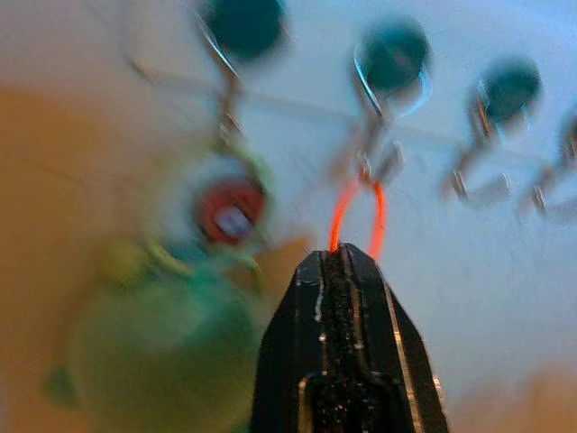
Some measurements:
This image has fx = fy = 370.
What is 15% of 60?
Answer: It's 9.
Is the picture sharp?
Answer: No, most of it is blurry, especially the background and the hooks.
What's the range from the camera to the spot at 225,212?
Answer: The depth is 109 mm.
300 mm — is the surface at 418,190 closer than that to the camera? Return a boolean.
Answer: True
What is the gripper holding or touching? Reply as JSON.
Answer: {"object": "orange loop", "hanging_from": "metal hook"}
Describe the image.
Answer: A black gripper reaches an orange loop on one of a row of metal hooks with teal round tops, with a blurry green plush-like item hanging at the left.
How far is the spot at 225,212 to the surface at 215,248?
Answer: Looks like 11 mm.
